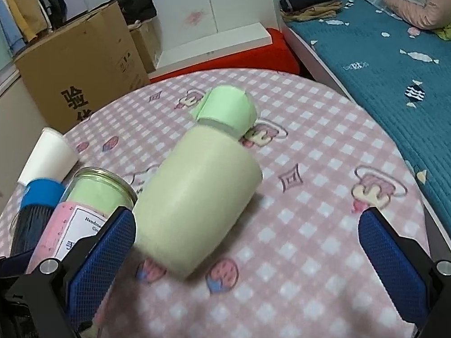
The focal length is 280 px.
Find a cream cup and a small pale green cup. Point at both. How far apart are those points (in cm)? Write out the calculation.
Cream cup: pixel (196, 204), depth ~ 17.8 cm
Small pale green cup: pixel (227, 109), depth ~ 28.4 cm
Gap across the image ~ 7.2 cm
Depth gap = 28.4 - 17.8 = 10.6 cm
Straight-line distance = sqrt(gap across the image**2 + depth gap**2) = sqrt(7.2**2 + 10.6**2) = 12.8 cm
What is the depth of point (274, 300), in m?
0.170
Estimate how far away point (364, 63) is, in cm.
92.2
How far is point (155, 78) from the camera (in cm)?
135.4
